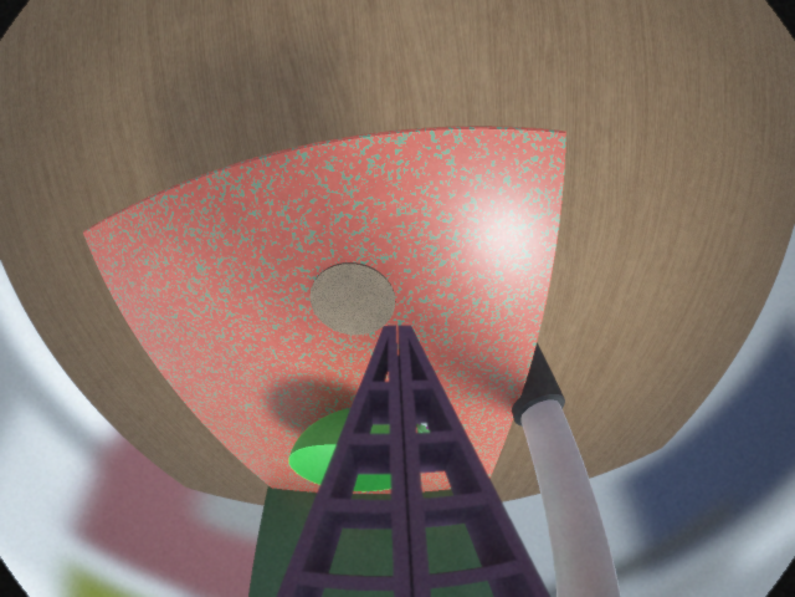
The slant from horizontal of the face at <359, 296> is 0°.
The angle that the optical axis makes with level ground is 56°.
